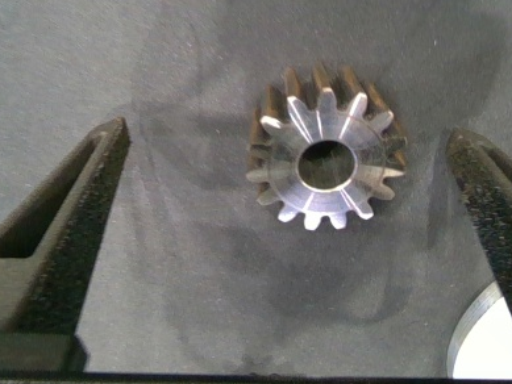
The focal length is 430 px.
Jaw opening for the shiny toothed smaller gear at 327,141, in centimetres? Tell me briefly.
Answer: The width of the shiny toothed smaller gear at 327,141 is 4.1 centimetres.
